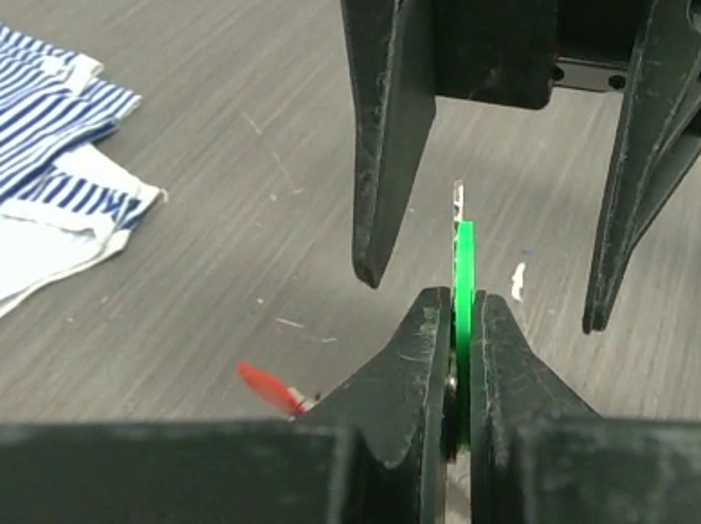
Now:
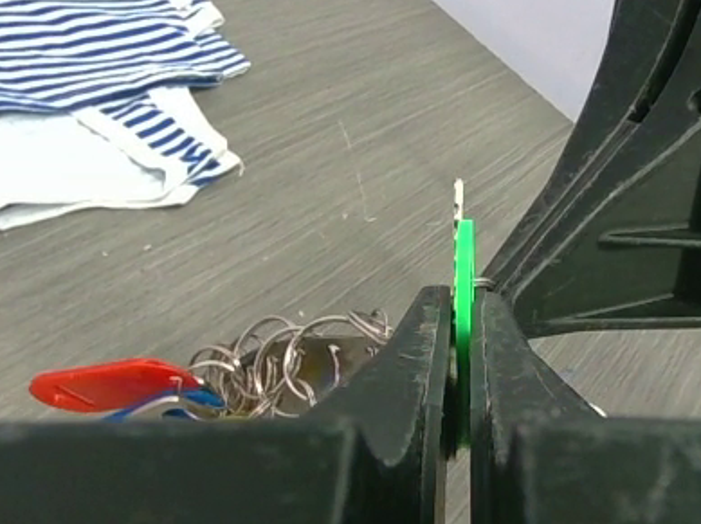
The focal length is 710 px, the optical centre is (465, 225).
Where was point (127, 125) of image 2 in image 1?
[46, 201]
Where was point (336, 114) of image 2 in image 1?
[237, 107]
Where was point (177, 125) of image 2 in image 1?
[90, 182]
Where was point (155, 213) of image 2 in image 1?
[101, 267]
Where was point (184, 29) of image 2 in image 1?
[67, 91]
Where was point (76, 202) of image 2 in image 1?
[28, 287]
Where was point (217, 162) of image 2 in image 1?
[137, 201]
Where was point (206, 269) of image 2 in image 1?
[162, 297]
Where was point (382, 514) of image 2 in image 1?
on the gripper
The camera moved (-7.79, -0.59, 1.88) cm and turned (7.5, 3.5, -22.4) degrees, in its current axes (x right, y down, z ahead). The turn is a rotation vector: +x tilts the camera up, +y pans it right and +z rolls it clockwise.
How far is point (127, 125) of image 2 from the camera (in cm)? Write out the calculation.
In image 1: (46, 201)
Lens distortion: small
Without the rotation = (46, 201) rotated by (-7.5, -3.5, 22.4) degrees = (16, 122)
Shift in x = 16 - 127 = -111 px
Pixels from centre = 16 - 465 = -449 px
Depth = (focal length * move right - pixels from centre * move ahead) / shift = (710 * (-7.79) - (-449) * 1.88) / (-111) = (-5530.9 - (-844.12)) / (-111) = -4686.78 / (-111) = 42.2 cm
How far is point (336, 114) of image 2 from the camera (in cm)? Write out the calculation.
In image 1: (237, 107)
Lens distortion: small
Without the rotation = (237, 107) rotated by (-7.5, -3.5, 22.4) degrees = (239, 112)
Shift in x = 239 - 336 = -97 px
Pixels from centre = 239 - 465 = -226 px
Depth = (focal length * move right - pixels from centre * move ahead) / shift = (710 * (-7.79) - (-226) * 1.88) / (-97) = (-5530.9 - (-424.88)) / (-97) = -5106.02 / (-97) = 52.6 cm
